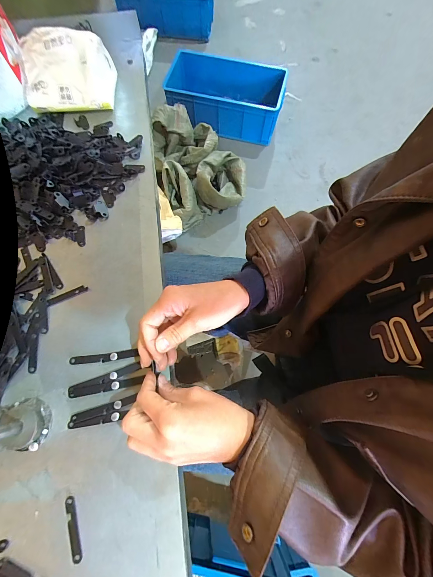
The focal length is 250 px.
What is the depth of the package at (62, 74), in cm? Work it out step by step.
Opposite edges: (22, 69), (116, 69)
Real span ~ 13.5 cm
Apparent span = 116 - 22 = 94 px
Distance = focal length * real span / apparent span = 250 * 13.5 / 94 = 35.9 cm
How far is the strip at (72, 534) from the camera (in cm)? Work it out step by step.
Opposite edges: (68, 495), (78, 564)
Real span ~ 6.5 cm
Apparent span = sqrt((78 - 68)**2 + (564 - 495)**2) = 70 px
Distance = focal length * real span / apparent span = 250 * 6.5 / 70 = 23.2 cm
